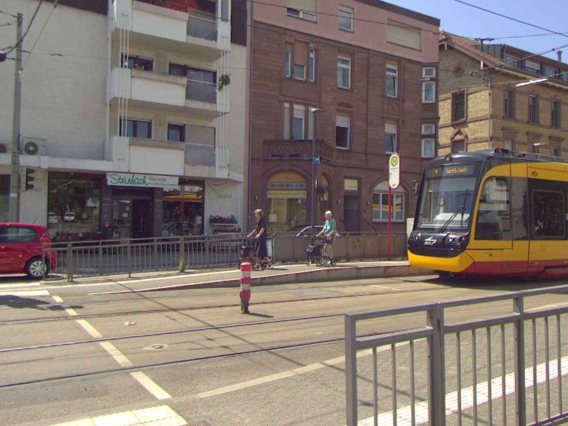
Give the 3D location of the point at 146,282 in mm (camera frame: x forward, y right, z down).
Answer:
(11047, -3075, 1487)

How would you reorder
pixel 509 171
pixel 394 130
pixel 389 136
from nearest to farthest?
pixel 509 171 → pixel 394 130 → pixel 389 136

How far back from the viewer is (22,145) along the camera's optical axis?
19595 mm

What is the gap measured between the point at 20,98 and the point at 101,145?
3.53 metres

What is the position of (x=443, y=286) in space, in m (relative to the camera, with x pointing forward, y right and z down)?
(11.57, 3.72, 1.65)

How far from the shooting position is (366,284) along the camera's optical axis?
462 inches

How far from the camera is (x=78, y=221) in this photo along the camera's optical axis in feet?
70.7

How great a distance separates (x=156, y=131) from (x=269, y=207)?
22.8 ft

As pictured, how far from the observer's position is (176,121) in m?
23.8

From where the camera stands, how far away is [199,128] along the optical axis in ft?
79.3

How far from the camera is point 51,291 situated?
975 centimetres

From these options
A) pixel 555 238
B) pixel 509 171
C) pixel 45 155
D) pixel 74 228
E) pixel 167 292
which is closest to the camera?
pixel 167 292

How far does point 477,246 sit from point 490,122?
26669 mm

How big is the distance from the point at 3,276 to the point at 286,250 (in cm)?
773

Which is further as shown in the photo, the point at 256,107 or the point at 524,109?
the point at 524,109

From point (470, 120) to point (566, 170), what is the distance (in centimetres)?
2438

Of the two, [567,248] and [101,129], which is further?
[101,129]

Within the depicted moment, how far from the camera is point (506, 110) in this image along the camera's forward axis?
1549 inches

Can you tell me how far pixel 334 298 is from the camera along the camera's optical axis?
9523 millimetres

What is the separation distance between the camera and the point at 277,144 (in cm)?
2590

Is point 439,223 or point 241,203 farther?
point 241,203

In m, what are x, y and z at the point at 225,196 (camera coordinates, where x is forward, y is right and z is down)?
(24.85, -2.94, -0.79)

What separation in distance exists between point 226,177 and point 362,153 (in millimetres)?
9089
